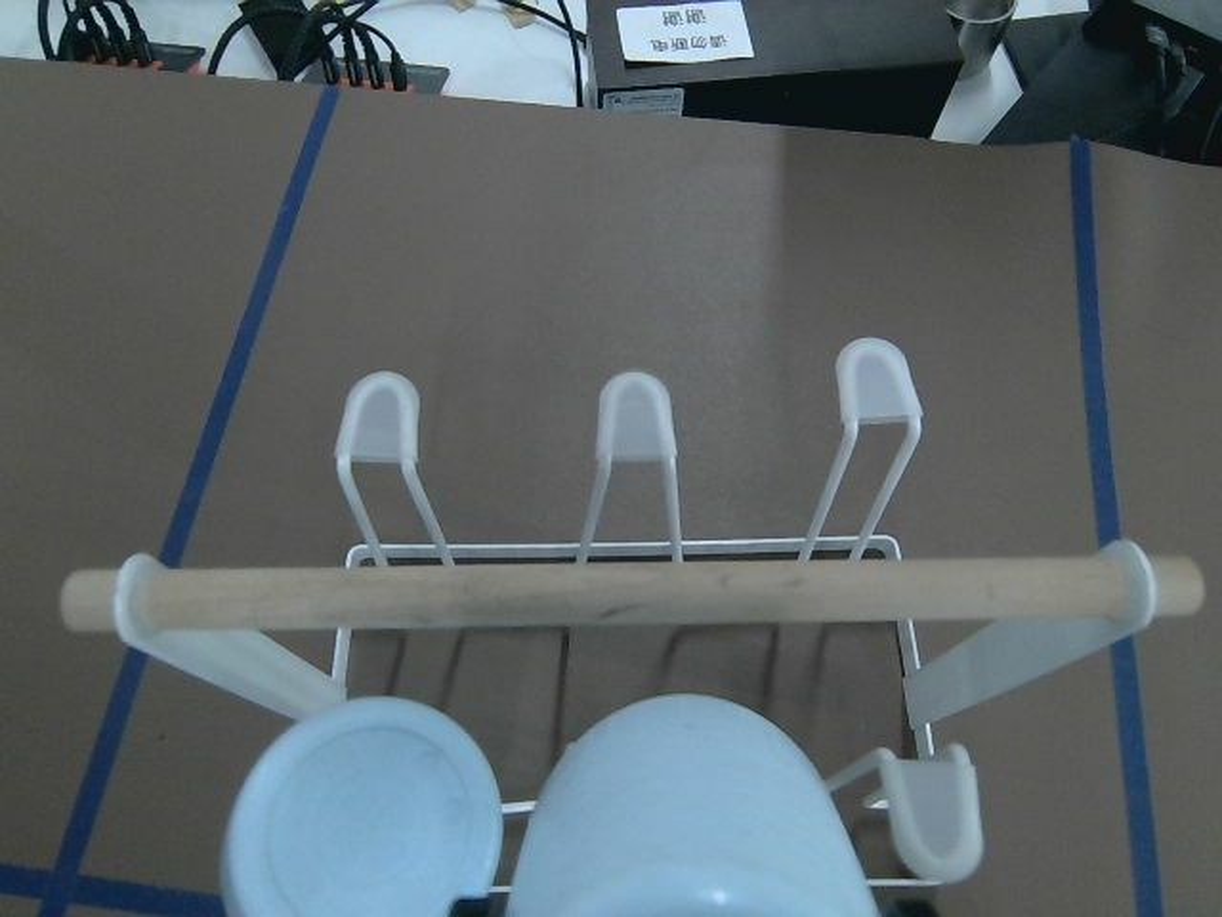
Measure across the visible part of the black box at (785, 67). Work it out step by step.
Actual size ≈ 22.3 cm
Opposite edges: (592, 67), (959, 67)
Apparent size = 959 − 592 = 367 px
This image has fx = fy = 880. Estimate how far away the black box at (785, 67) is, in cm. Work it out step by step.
Depth = focal length × actual size ÷ apparent size = 880 × 22.3 ÷ 367 = 53.5 cm
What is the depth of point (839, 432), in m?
0.399
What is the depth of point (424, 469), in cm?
39.1
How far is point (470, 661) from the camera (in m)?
0.354
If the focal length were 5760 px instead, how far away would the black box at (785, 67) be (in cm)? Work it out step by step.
Depth = focal length × actual size ÷ apparent size = 5760 × 22.3 ÷ 367 = 350.0 cm
